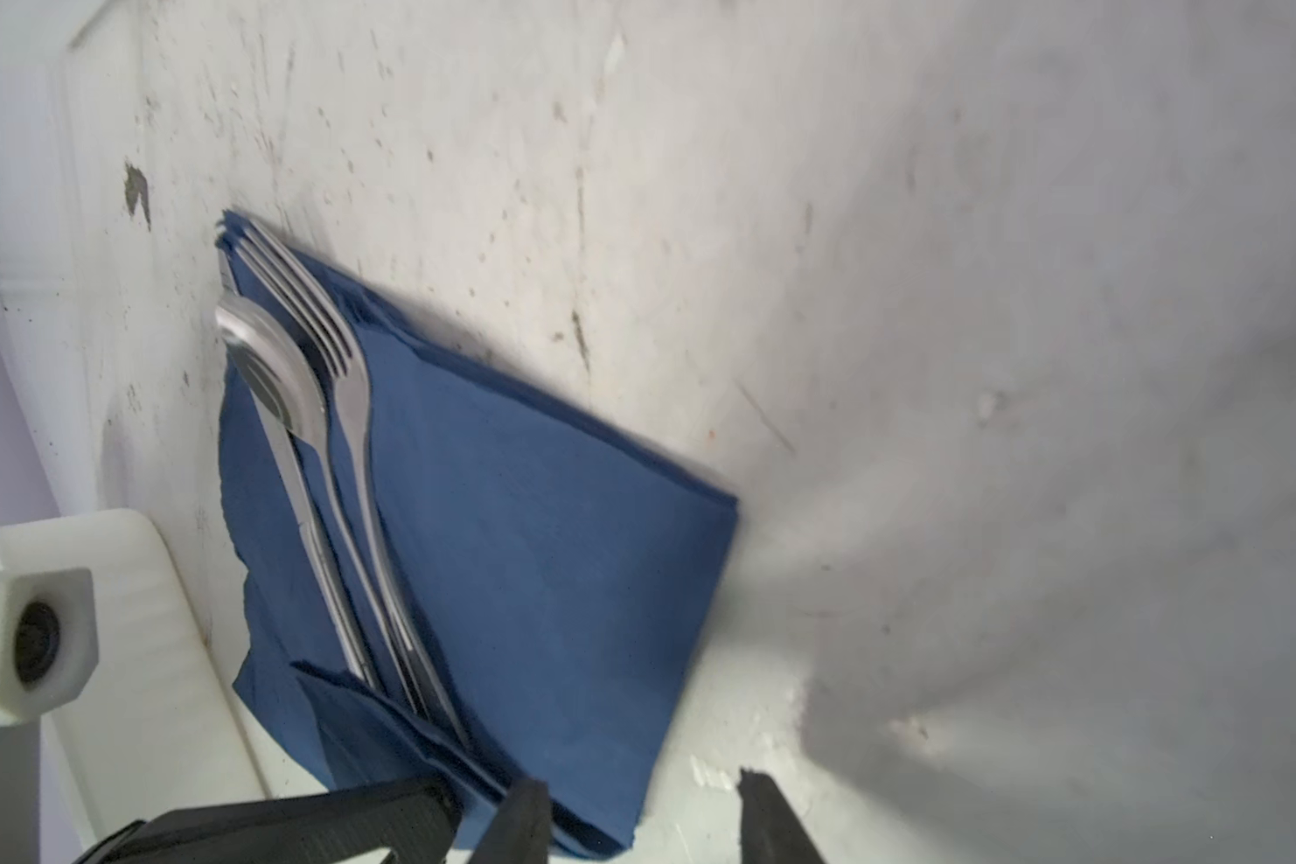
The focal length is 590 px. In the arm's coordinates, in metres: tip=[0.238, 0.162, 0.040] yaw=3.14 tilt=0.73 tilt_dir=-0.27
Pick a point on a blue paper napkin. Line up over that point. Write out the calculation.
Blue paper napkin: pixel (555, 539)
Going straight down, the gripper lands at: (715, 720)
Error right in the picture ≈ -0.036 m
Error up in the picture ≈ 0.027 m
Picture right, in the arm's axes = (cos(yaw), sin(yaw)) = (cos(3.14), sin(3.14)) = (-1.000, 0.002)
Picture up, in the arm's axes = (-sin(yaw), cos(yaw)) = (-0.002, -1.000)
Move = error right × picture right + error up × picture up = -0.036 × (-1.000, 0.002) + 0.027 × (-0.002, -1.000) = (0.036, -0.027) m
Target = tip + move = (0.238, 0.162) + (0.036, -0.027) = (0.274, 0.135) m
Distance to move = √(0.036² + (-0.027)²) = 0.045 m
Lined up before moving (within 0.02 m)? 0.045 ≥ 0.02, so no
